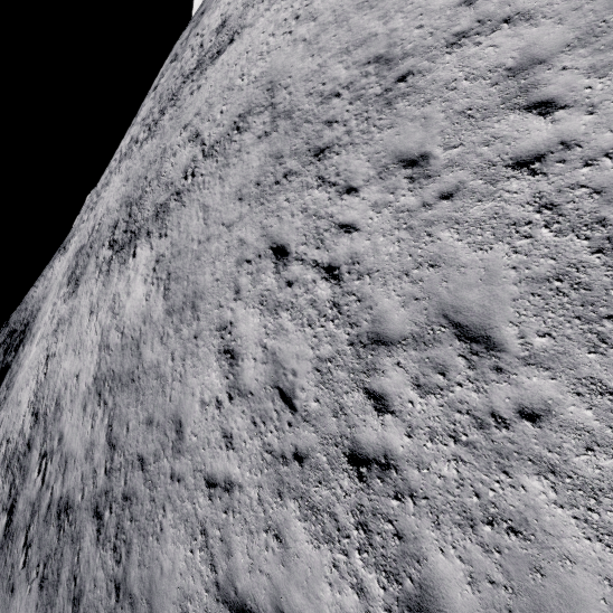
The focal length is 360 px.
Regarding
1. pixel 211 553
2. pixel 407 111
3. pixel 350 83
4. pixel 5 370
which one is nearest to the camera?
pixel 211 553

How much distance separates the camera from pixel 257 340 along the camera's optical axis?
9.24 m

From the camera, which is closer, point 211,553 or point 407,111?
point 211,553

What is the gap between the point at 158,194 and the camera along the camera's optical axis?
21469mm

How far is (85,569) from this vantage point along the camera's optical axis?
10508 millimetres

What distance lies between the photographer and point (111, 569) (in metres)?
9.66

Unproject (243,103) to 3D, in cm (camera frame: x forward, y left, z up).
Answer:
(1656, 290, 931)

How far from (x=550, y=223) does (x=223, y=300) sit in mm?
8597

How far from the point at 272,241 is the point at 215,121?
11834mm

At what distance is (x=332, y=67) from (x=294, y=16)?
21.5ft

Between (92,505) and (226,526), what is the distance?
707 centimetres

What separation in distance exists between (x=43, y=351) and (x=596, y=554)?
33.7 m

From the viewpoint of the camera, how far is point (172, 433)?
33.7 ft

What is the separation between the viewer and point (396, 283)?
6964 millimetres

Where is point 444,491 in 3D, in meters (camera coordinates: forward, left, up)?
(5.12, -1.99, -2.67)

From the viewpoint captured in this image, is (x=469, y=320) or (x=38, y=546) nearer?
(x=469, y=320)

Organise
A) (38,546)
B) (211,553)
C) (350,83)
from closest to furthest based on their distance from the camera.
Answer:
(211,553)
(350,83)
(38,546)

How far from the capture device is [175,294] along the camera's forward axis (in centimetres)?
1382

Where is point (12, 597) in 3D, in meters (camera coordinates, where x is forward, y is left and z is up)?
(12.95, 10.68, -10.59)

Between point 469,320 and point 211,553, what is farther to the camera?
point 211,553

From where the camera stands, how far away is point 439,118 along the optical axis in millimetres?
7736

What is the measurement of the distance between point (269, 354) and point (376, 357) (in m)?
3.05

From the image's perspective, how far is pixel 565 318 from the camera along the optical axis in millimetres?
4913
